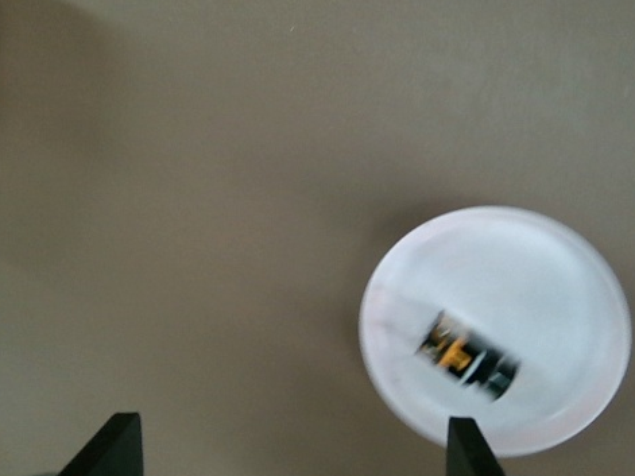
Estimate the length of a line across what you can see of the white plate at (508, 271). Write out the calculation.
True size ≈ 18.9 cm
Edge pixels: (363, 304), (628, 355)
Size in pixels = √((628 − 363)² + (355 − 304)²) = 270 px
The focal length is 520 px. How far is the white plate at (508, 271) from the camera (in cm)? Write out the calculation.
Depth = focal length × true size / size in pixels = 520 × 18.9 / 270 = 36.4 cm
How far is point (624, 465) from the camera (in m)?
0.377
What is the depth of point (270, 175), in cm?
42.6
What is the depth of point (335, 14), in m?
0.392
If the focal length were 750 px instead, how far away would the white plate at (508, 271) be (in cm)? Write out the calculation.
Depth = focal length × true size / size in pixels = 750 × 18.9 / 270 = 52.5 cm
